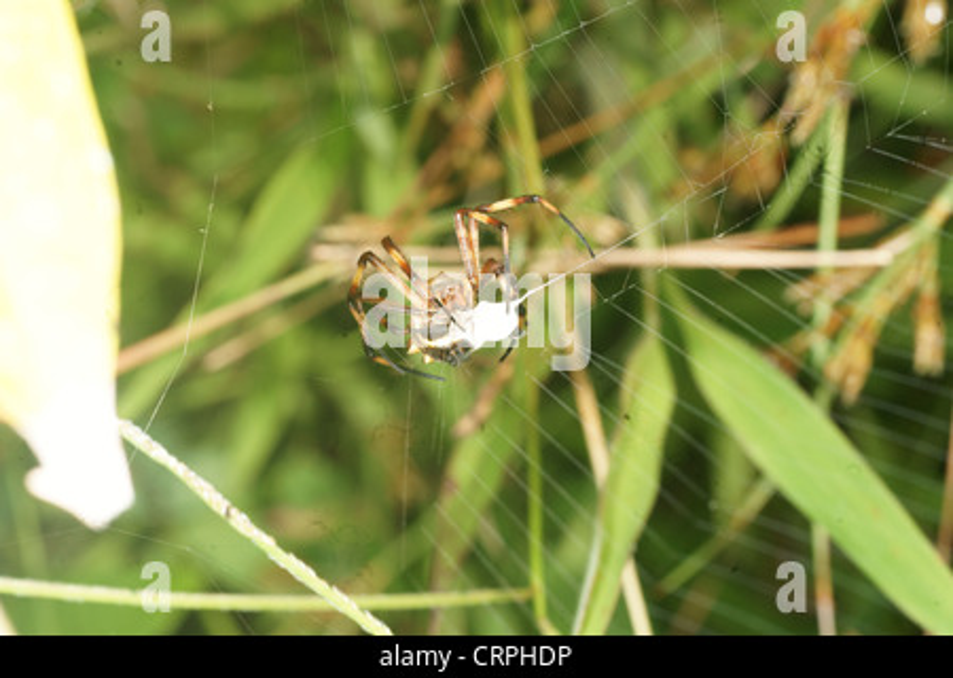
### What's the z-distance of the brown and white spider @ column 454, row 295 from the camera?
196 millimetres

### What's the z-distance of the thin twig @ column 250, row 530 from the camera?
192 millimetres

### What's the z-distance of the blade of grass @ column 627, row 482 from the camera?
191 millimetres

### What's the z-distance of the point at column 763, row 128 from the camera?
192 millimetres

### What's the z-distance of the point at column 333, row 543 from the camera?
213 millimetres

